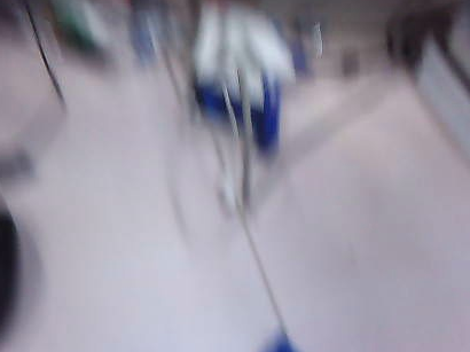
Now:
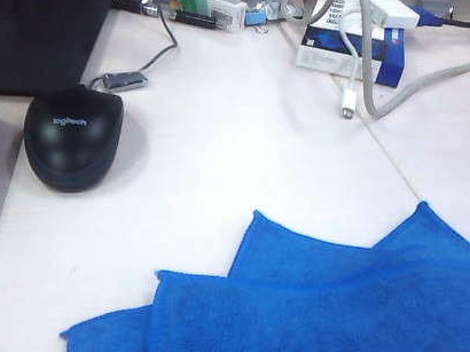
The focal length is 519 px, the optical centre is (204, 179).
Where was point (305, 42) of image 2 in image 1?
[191, 110]
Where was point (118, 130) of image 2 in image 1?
[12, 272]
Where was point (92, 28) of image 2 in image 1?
out of view
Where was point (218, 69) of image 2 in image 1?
[106, 138]
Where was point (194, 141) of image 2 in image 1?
[85, 254]
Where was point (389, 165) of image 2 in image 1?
[256, 267]
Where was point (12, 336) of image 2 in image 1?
out of view
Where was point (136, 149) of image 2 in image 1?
[29, 272]
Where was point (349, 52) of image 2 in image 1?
[230, 123]
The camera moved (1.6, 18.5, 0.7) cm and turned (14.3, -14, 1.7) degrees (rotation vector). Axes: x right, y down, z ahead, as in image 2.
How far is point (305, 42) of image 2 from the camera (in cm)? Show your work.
In image 1: (191, 110)
Lens distortion: small
With the camera's turn undone = (191, 110) rotated by (-14.3, 14, -1.7) degrees = (320, 239)
Parallax in y = 239 - 42 = 197 px
Pixels from centre = 239 - 179 = 60 px
Depth = (focal length * move down - pixels from centre * move ahead) / parallax = (519 * 18.5 - 60 * 0.7) / 197 = (9601.5 - 42) / 197 = 9559.5 / 197 = 48.5 cm
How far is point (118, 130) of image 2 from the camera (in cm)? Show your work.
In image 1: (12, 272)
Lens distortion: small
With the camera's turn undone = (12, 272) rotated by (-14.3, 14, -1.7) degrees = (143, 410)
Parallax in y = 410 - 130 = 280 px
Pixels from centre = 410 - 179 = 231 px
Depth = (focal length * move down - pixels from centre * move ahead) / parallax = (519 * 18.5 - 231 * 0.7) / 280 = (9601.5 - 161.7) / 280 = 9439.8 / 280 = 33.7 cm
